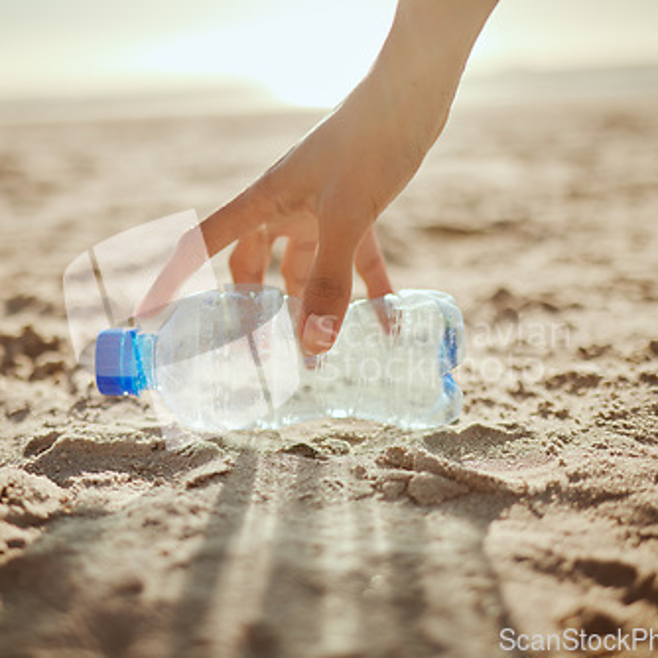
What depth would a depth sensor at the camera report for the clear plastic bottle @ 272,369? Answer in cm. Just the number. 40.8
What depth would a depth sensor at the camera report for the blue bottle cap? Answer in cm. Just the number. 31.8
What depth would a depth sensor at the camera report for the spot at 233,217? Answer in cm. Just the number. 32.9
What depth would a depth sensor at the camera report for the spot at 357,188? Answer in cm. Just the number. 30.2
What depth would a depth sensor at the camera report for the spot at 227,227? Answer in cm. Just the number. 33.0
What depth would a depth sensor at the camera report for the spot at 501,515? Answer in cm. Just the number. 27.8
